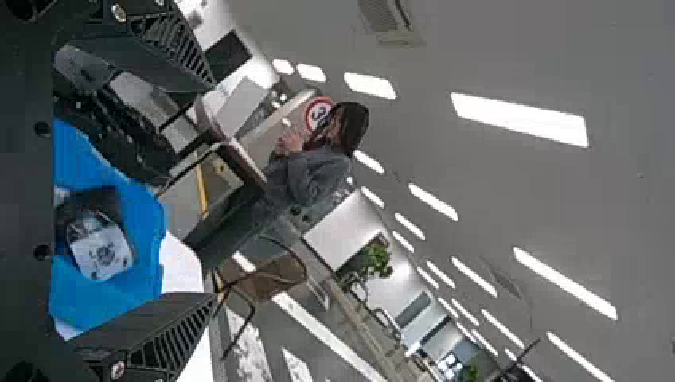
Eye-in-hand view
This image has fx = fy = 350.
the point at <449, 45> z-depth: 275 centimeters
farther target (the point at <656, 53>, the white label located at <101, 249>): the point at <656, 53>
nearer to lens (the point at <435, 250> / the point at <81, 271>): the point at <81, 271>
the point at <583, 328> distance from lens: 458 centimeters
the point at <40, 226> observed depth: 10 centimeters
